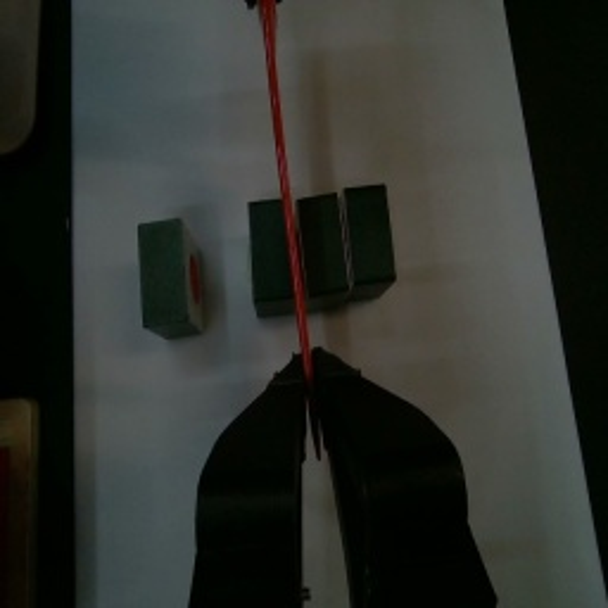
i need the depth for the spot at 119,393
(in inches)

Roughly 7 inches.

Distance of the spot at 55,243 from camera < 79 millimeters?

no

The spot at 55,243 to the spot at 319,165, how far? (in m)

0.14 meters or so.

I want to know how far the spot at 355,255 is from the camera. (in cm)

Maybe 16 centimeters.

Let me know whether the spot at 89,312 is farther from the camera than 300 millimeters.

no

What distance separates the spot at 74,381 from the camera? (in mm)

I'd estimate 179 millimeters.

